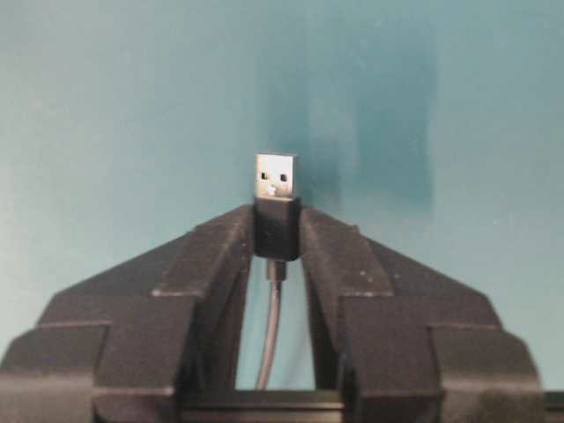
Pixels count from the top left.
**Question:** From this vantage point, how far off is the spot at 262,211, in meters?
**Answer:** 0.161

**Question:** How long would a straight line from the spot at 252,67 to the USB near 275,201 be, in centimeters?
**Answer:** 4.0

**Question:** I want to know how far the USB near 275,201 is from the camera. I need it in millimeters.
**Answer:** 159

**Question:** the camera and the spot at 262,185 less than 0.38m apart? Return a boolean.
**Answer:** true

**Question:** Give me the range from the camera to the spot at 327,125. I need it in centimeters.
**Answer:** 16.7

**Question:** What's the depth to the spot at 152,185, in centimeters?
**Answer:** 18.1

